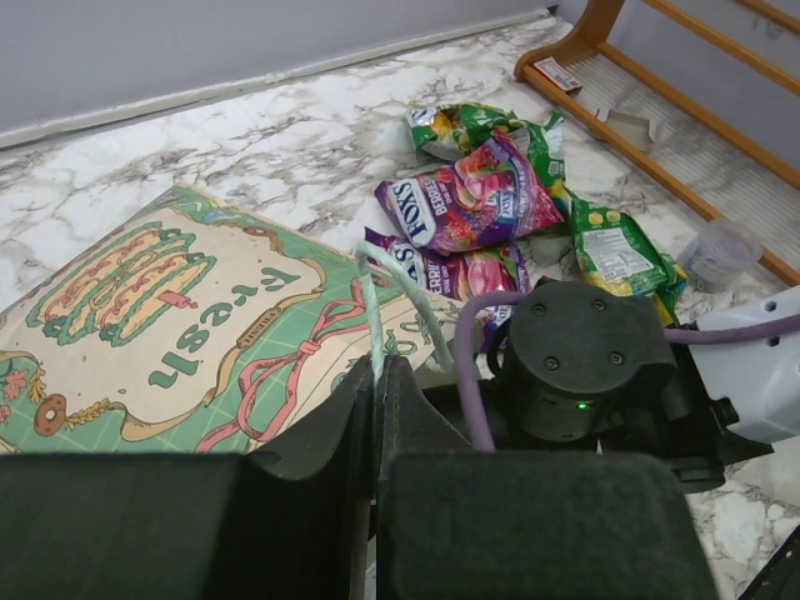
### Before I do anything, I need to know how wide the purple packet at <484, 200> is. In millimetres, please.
133

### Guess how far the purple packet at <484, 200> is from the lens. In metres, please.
0.451

